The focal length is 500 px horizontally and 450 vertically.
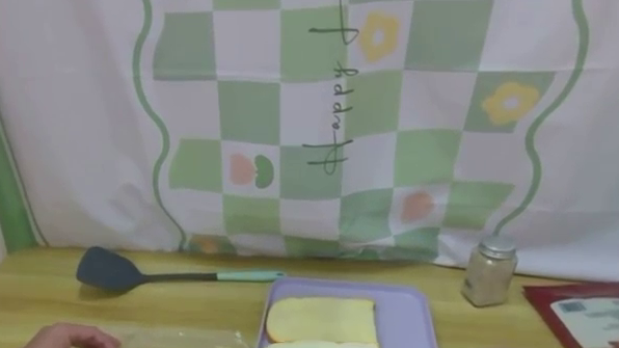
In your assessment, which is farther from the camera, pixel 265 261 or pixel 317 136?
pixel 265 261

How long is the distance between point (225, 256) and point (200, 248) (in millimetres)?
48

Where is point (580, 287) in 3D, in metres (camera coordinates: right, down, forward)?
(0.377, 0.181, 0.753)

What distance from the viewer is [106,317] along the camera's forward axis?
0.656 m

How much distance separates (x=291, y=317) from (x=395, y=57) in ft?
1.272

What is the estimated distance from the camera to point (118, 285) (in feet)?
2.356

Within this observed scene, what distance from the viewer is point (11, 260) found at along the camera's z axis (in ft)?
2.524

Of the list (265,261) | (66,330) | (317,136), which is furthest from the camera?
(265,261)

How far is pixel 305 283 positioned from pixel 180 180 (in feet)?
0.824

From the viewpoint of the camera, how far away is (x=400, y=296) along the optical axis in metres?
0.708

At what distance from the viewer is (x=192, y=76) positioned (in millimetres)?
638

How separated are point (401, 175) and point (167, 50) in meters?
0.368

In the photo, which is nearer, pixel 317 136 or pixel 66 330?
pixel 66 330

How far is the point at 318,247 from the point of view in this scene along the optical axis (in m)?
0.781

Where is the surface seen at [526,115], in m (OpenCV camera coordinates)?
(0.260, -0.075, 0.673)

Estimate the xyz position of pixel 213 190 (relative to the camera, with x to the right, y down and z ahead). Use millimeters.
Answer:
(-138, 25, 709)

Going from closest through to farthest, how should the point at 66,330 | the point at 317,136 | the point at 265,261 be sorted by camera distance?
the point at 66,330
the point at 317,136
the point at 265,261

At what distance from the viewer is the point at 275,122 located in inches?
25.21

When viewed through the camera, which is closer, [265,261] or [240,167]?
[240,167]

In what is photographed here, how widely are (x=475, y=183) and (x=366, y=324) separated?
270mm

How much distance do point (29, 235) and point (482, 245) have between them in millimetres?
714

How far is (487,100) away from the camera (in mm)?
668

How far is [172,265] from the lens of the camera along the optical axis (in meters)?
0.770
